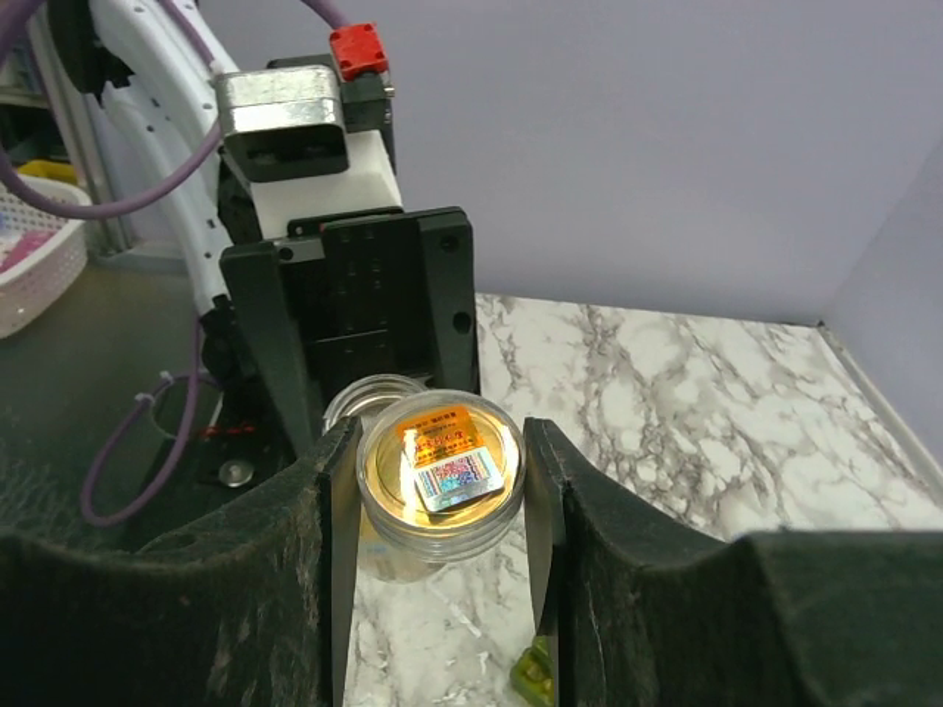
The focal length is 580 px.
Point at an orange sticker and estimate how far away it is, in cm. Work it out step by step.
Position in the image: (436, 435)
Opposite edges: (405, 448), (473, 423)
Apparent size = √((473 − 405)² + (448 − 423)²) = 72 px
Physical size ≈ 1.7 cm
Depth = focal length × physical size / apparent size = 580 × 1.7 / 72 = 13.7 cm
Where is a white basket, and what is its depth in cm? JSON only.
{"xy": [34, 283], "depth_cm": 61.4}
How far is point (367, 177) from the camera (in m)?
0.24
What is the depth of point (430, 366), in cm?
27.8
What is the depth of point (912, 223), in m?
0.76
